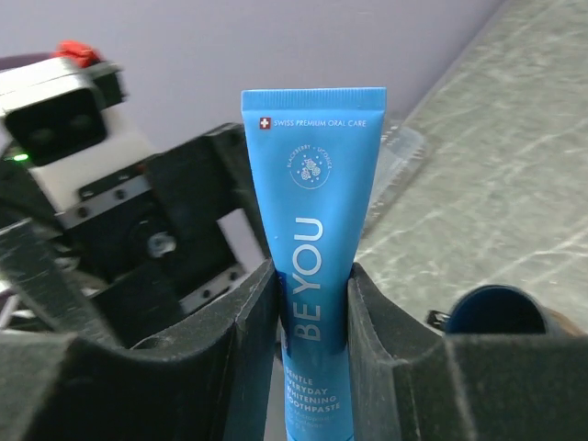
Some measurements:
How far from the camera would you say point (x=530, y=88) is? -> Roughly 21 in from the viewpoint.
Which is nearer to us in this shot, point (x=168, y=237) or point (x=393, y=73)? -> point (x=168, y=237)
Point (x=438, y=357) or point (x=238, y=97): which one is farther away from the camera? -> Point (x=238, y=97).
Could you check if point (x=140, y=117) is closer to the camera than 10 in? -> No.
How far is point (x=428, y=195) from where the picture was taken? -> 23 in, roughly.
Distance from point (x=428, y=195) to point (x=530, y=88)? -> Somewhere around 8 in.
